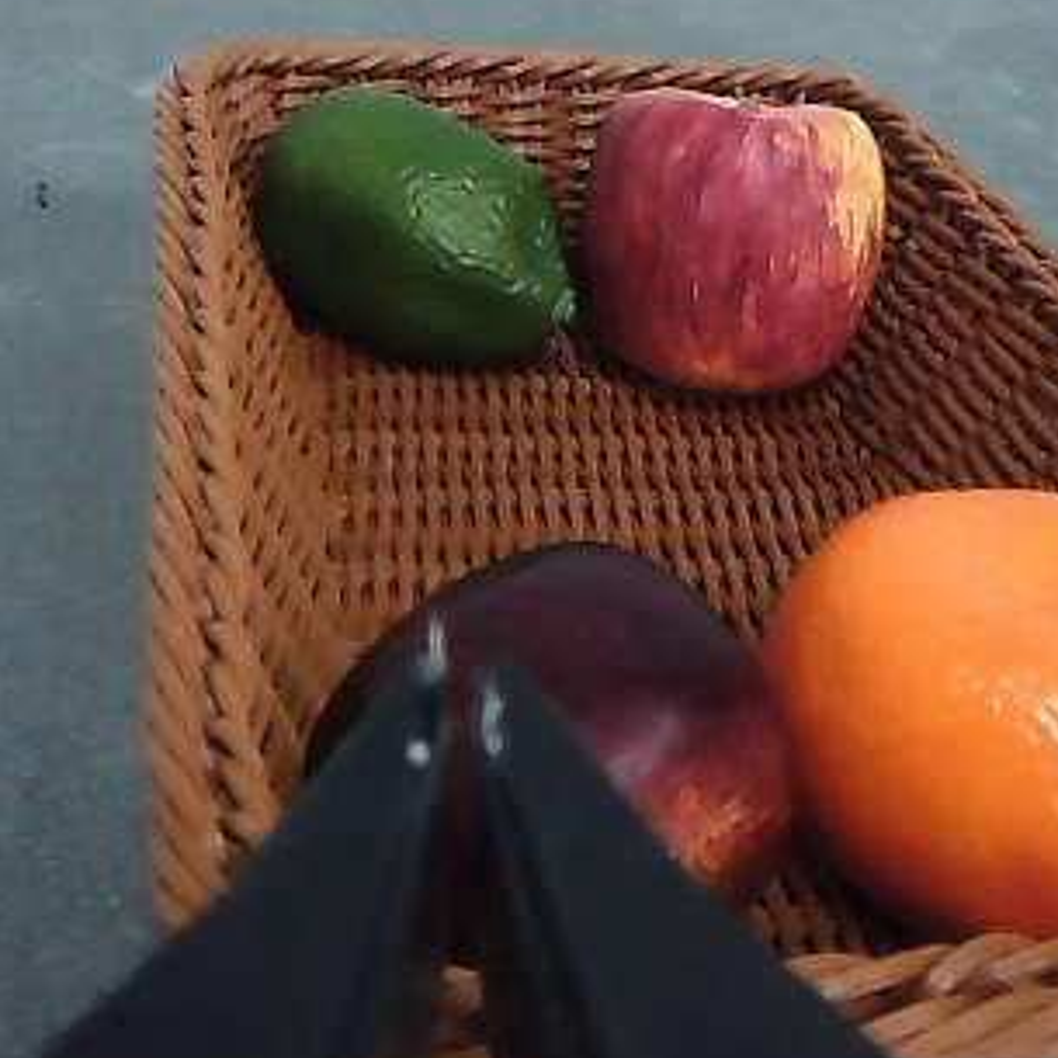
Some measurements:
1. If I drew a straight line from the wicker basket near (x=334, y=480) to the green fruit near (x=411, y=230), how long would it be in centimeters? Digits only.
5.8
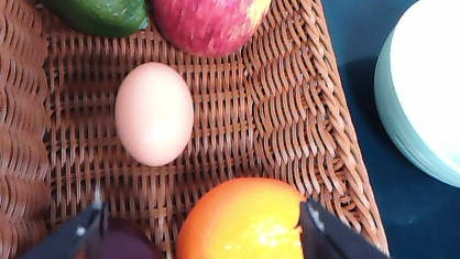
2. If I drew a straight line from the wicker basket near (x=273, y=118) to the egg near (x=153, y=100), how long would it be in centimeters? Digits only.
8.4
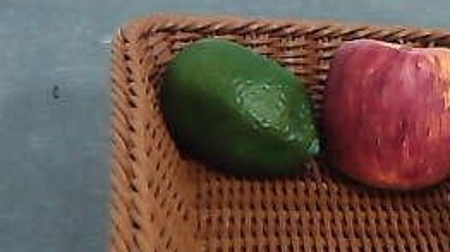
3. If I drew a straight line from the green fruit near (x=237, y=110) to the wicker basket near (x=200, y=232), how long would it be in centimeters? Digits only.
5.7
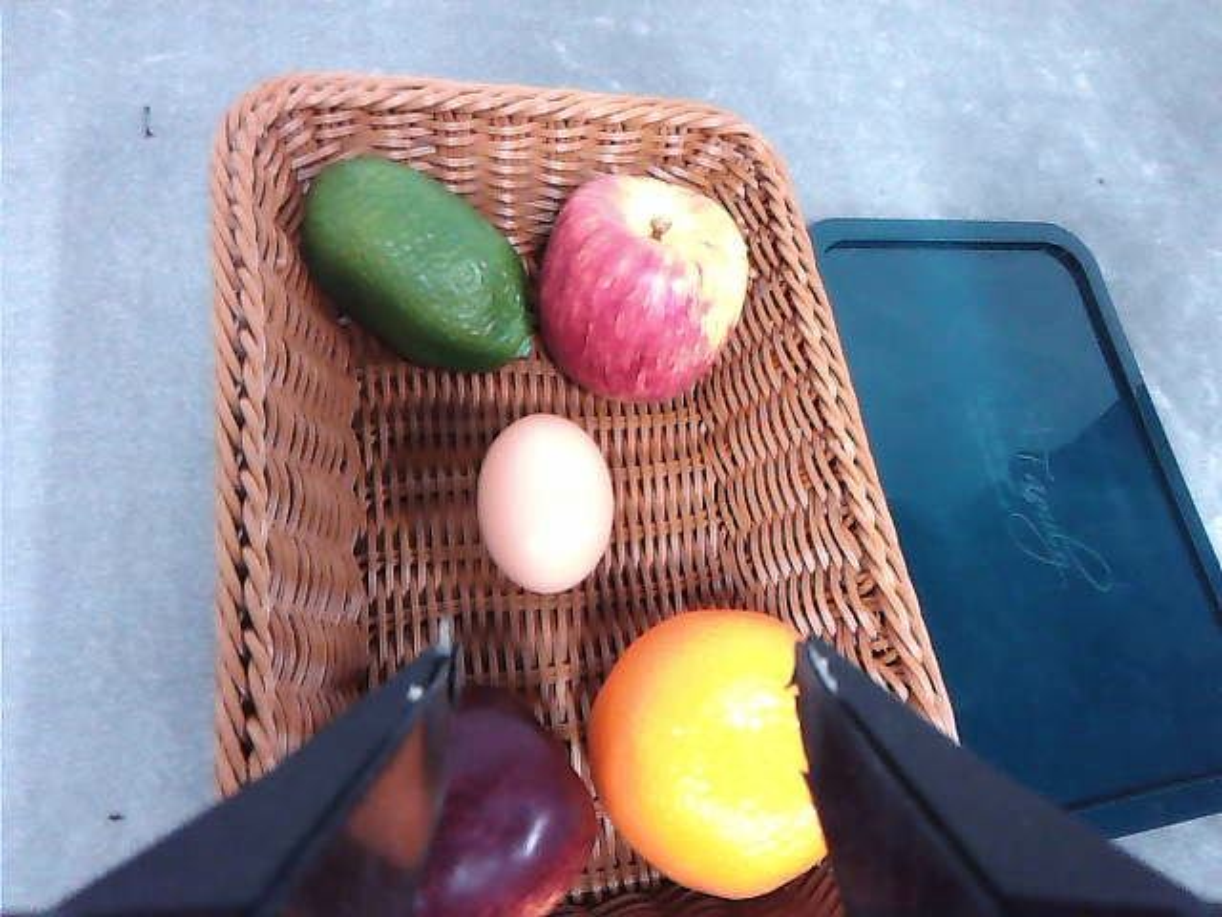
4. If I drew a straight line from the green fruit near (x=405, y=256) to the egg near (x=545, y=497), how long would it be in centimeters? Digits only.
8.7
